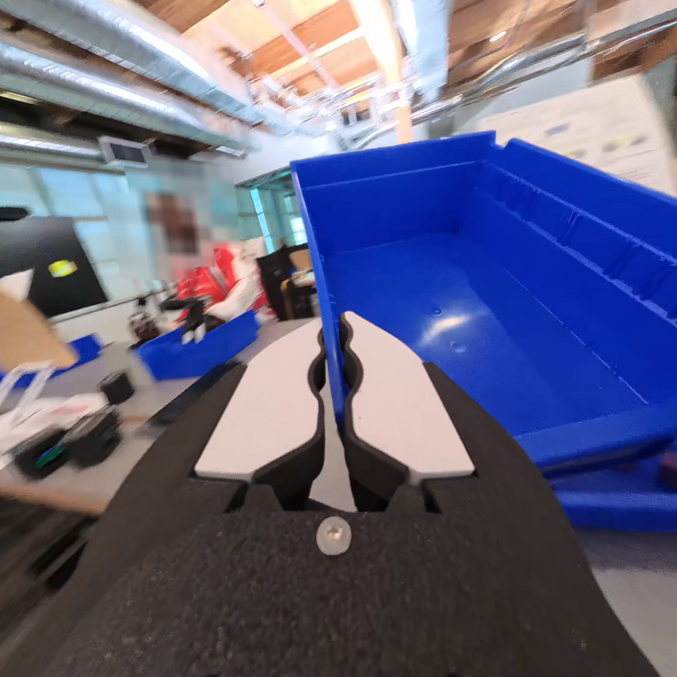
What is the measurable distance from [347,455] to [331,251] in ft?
0.95

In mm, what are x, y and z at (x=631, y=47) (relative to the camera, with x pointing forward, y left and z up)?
(4390, -4526, 4499)

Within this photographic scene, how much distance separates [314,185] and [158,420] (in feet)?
1.63

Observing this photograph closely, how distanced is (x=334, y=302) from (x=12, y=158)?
19.395ft

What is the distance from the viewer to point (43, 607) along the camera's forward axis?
1071mm

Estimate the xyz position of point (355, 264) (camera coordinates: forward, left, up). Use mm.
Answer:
(315, -19, 81)

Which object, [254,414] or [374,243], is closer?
[254,414]

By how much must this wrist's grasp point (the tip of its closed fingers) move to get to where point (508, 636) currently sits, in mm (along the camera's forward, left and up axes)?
(-104, -25, -50)

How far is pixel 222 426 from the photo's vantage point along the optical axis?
0.239 feet

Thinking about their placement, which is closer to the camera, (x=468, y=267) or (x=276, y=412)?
(x=276, y=412)

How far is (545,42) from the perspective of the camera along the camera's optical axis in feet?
12.63

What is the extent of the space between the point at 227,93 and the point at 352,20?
5.414 feet

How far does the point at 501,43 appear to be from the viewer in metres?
4.14

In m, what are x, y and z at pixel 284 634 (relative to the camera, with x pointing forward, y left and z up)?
(0.039, 0.007, -0.041)

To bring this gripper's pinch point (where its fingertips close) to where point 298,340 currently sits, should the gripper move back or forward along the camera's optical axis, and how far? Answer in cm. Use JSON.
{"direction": "back", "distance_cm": 3.7}

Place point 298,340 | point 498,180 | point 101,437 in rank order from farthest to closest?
point 101,437
point 498,180
point 298,340

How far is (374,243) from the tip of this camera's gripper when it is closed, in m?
0.22

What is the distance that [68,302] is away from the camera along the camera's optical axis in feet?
10.12

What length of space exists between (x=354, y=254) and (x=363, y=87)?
5.51 m

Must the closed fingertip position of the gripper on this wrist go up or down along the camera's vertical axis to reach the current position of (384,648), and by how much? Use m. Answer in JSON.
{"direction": "down", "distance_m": 0.051}

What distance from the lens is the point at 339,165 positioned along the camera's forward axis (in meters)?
0.28

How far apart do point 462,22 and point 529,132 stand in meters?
5.06

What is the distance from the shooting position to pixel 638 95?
533 mm

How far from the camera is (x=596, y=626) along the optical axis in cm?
4.3

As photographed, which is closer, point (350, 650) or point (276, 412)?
point (350, 650)

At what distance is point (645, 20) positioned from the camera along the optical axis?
351.1 cm

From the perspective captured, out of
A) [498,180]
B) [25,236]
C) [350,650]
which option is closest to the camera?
[350,650]
